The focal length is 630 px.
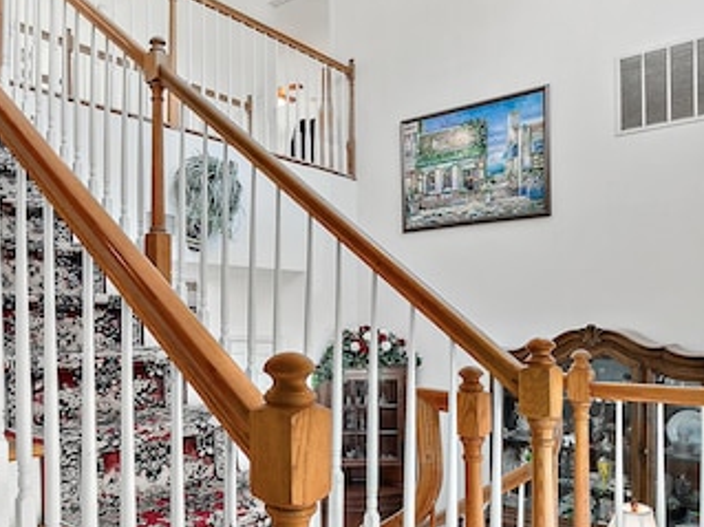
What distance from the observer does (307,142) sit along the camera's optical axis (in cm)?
503

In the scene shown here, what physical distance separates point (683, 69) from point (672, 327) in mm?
1391

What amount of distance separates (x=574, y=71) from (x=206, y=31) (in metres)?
2.49

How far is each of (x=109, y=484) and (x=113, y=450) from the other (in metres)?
0.09

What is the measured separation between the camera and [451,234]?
4.43 m

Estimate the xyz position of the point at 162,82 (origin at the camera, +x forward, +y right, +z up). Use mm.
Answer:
(2310, -692, 640)

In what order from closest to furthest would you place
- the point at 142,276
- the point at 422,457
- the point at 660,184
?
the point at 142,276 → the point at 422,457 → the point at 660,184

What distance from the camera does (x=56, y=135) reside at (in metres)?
2.71

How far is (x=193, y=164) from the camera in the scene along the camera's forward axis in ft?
12.4

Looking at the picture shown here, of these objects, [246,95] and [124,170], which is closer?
[124,170]

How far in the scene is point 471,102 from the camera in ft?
14.5

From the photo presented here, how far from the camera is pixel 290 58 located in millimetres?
5335

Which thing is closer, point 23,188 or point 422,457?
point 23,188

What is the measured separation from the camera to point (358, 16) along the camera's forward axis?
5.18 metres

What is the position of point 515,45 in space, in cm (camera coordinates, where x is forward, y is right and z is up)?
(431, 102, 136)

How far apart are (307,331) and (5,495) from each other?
873 millimetres

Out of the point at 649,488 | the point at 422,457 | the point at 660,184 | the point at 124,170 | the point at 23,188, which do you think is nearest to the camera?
the point at 23,188

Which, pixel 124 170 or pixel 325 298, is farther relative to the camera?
pixel 325 298

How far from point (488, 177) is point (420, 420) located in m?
2.70

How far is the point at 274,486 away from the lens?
719 mm

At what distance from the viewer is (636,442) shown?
3.12 m

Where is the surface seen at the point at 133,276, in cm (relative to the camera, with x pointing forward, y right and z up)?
(96, -34, -2)

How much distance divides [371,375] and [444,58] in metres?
3.44
